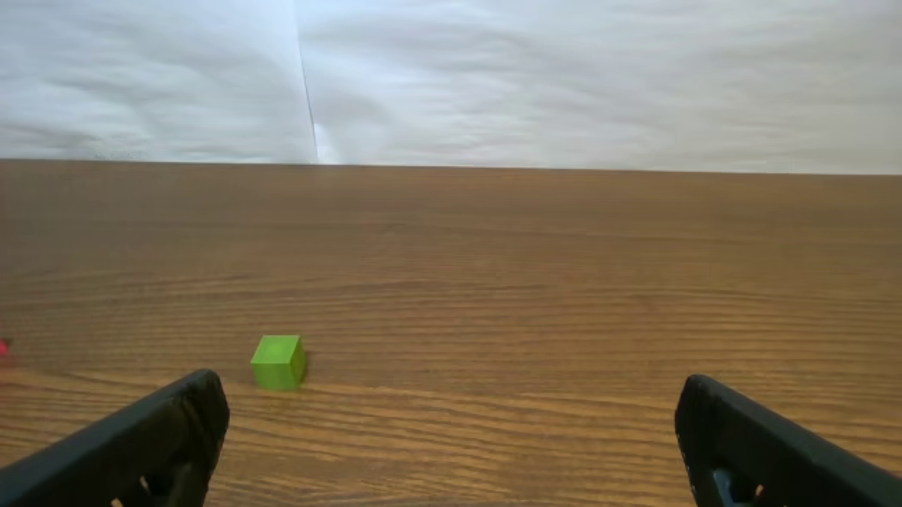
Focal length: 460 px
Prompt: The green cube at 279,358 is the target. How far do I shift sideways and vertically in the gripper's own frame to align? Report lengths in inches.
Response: Left: 4.6 in; down: 5.2 in.

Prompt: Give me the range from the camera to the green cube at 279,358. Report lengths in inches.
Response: 12.2 in.

